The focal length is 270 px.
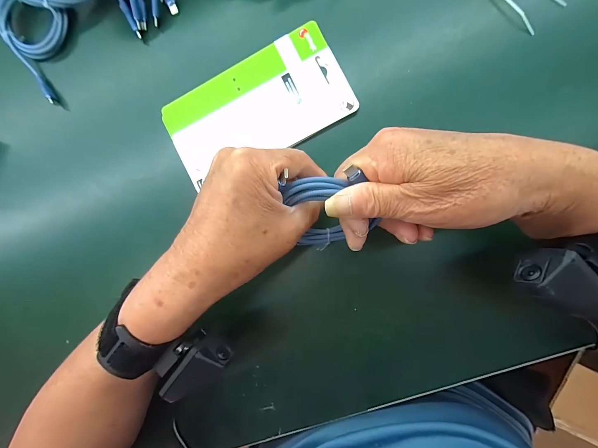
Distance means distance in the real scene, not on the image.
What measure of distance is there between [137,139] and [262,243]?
0.434 meters

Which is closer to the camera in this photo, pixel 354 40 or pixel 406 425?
pixel 406 425

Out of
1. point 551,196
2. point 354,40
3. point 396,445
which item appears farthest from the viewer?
point 354,40

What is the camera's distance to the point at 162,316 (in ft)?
0.585

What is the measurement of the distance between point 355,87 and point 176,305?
0.792ft

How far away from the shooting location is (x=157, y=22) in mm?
288

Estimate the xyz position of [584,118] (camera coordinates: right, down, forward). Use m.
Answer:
(0.250, -0.093, 0.240)

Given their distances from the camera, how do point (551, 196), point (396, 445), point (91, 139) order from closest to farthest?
point (551, 196) → point (396, 445) → point (91, 139)

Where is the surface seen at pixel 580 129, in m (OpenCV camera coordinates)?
(0.248, -0.084, 0.242)

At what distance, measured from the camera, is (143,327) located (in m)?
0.181

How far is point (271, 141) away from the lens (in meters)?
0.272

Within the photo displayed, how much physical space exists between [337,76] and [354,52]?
0.095 feet

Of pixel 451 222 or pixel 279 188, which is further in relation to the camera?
pixel 279 188

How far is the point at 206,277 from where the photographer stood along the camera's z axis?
0.175 m

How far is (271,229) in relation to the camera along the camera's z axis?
18.4 cm

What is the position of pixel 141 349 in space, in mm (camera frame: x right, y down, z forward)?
(-107, 86, 187)

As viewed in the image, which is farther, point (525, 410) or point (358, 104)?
point (525, 410)

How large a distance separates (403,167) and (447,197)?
0.099ft

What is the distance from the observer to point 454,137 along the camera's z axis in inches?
6.24

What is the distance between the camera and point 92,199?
452 millimetres

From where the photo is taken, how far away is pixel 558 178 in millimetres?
144

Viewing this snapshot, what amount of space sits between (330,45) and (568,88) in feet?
0.706

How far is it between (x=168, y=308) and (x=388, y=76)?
0.890 feet
